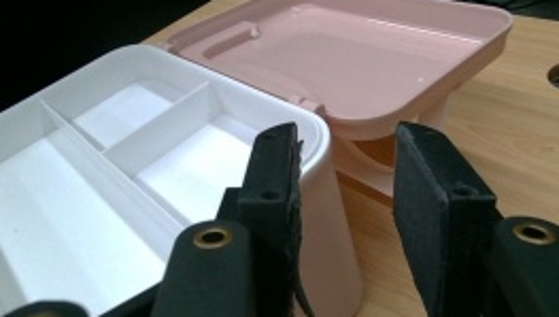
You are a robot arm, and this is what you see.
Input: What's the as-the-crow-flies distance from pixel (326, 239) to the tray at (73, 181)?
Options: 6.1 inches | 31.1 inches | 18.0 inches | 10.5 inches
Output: 6.1 inches
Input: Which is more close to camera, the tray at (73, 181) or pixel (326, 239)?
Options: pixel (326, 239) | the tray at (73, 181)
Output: pixel (326, 239)
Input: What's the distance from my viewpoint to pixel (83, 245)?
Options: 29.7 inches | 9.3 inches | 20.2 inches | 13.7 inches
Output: 9.3 inches
